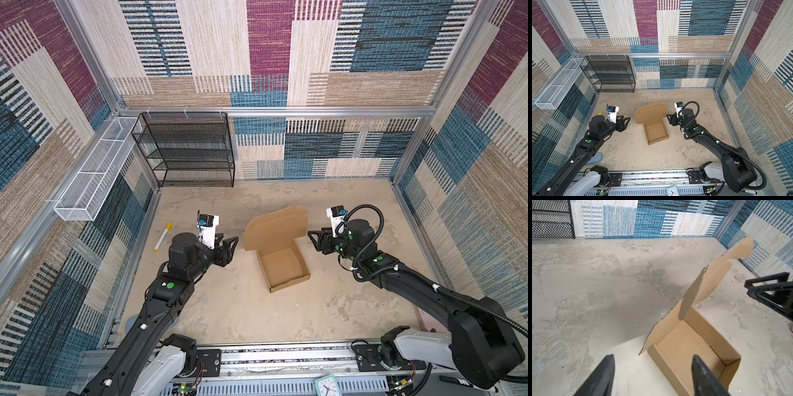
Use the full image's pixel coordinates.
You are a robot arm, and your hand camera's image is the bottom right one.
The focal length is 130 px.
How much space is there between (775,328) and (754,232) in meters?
0.447

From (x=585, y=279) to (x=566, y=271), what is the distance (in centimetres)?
5.8

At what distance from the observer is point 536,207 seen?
0.326 m

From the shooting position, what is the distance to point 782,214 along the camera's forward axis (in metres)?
0.591

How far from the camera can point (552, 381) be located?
0.233 meters

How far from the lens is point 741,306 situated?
517mm

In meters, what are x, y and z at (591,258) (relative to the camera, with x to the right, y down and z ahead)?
(-0.227, -0.120, 0.409)

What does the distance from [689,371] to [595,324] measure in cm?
23.8

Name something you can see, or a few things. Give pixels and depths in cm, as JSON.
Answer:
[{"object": "box", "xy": [692, 348], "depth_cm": 35.9}]

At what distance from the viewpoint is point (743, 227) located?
0.717 meters

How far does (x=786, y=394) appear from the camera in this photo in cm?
38.3

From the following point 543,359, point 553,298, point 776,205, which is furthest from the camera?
point 776,205

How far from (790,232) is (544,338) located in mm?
906

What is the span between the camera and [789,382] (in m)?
0.406

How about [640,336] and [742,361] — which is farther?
[742,361]

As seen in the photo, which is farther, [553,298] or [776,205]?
[776,205]

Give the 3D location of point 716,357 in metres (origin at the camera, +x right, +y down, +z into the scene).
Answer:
(0.137, 0.140, 0.370)

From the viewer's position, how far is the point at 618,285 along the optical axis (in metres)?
0.386
